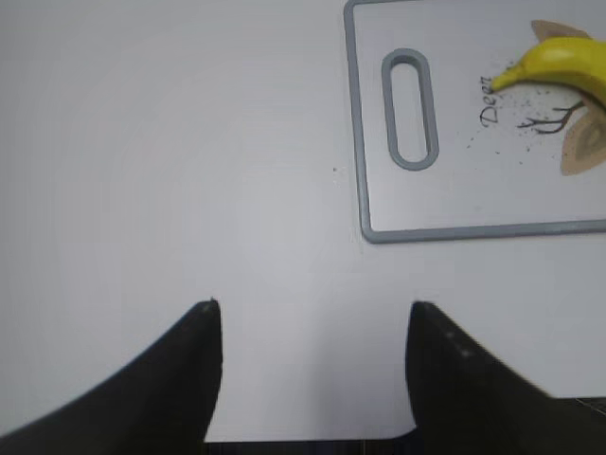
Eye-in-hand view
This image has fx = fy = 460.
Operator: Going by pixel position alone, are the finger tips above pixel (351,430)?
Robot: Yes
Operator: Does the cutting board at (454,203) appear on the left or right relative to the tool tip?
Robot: Right
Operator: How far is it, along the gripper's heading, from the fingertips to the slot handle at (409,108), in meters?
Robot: 0.296 meters
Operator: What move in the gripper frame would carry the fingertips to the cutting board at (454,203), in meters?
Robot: Right 0.114 meters; down 0.049 meters; forward 0.246 meters
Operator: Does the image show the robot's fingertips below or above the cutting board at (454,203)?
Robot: Below
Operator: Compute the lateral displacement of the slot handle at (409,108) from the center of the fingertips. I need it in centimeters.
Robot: Right 8.3 centimeters
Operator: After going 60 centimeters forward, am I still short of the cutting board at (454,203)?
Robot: No
